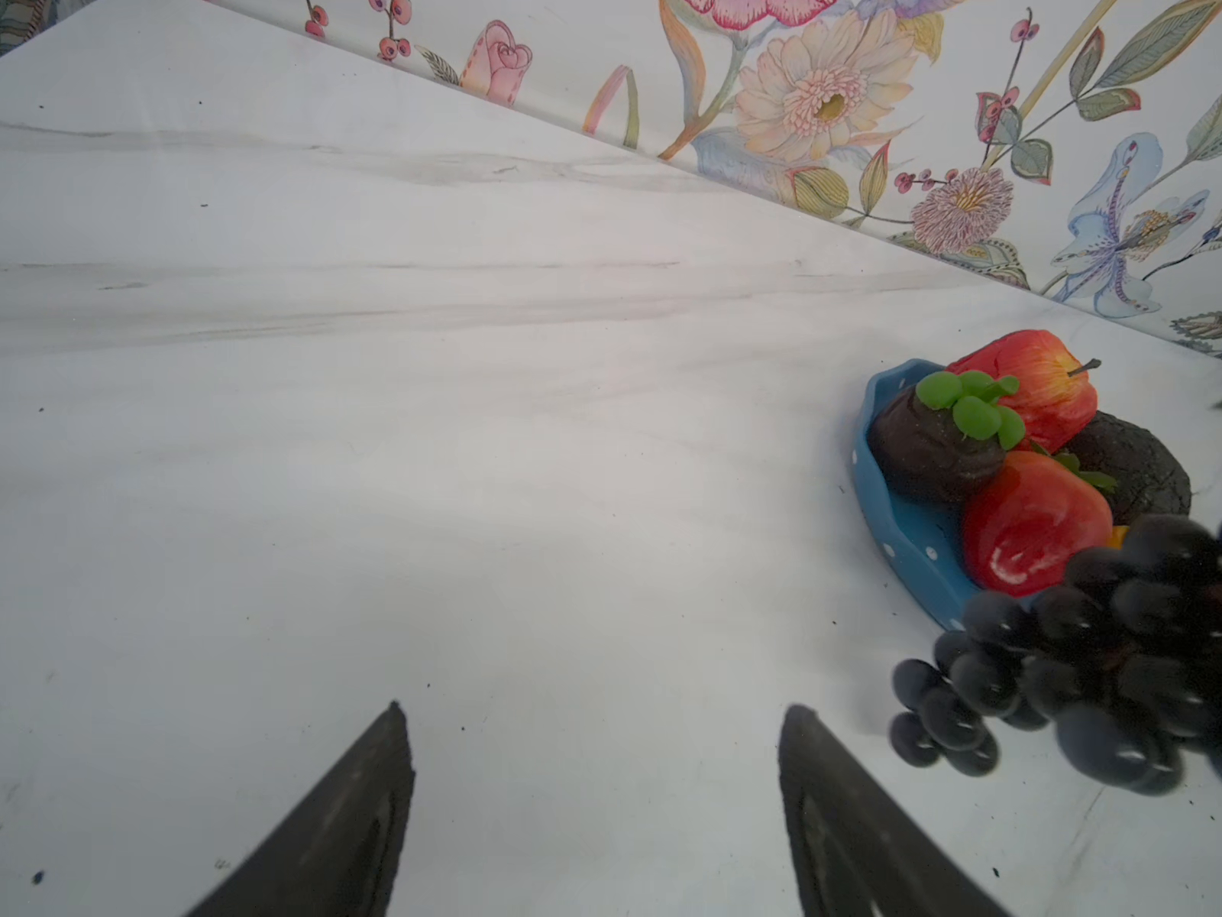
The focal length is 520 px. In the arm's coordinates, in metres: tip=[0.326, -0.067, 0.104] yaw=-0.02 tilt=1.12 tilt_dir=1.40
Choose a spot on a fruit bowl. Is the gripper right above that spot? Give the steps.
Fruit bowl: at (918, 542)
Spot straight below the gripper: (512, 785)
Gap right in the image ≈ 0.200 m
Gap up in the image ≈ 0.103 m
Image right, in the arm's axes = (cos(yaw), sin(yaw)) = (cos(-0.02), sin(-0.02)) = (1.000, -0.020)
Image up, in the arm's axes = (-sin(yaw), cos(yaw)) = (0.020, 1.000)
Move = gap right · image right + gap up · image up = 0.200 · (1.000, -0.020) + 0.103 · (0.020, 1.000) = (0.202, 0.099) m
Target = tip + move = (0.326, -0.067) + (0.202, 0.099) = (0.528, 0.032) m
Length of the move = √(0.202² + 0.099²) = 0.225 m
Lined up (within 0.02 m)? 0.225 ≥ 0.02, so no
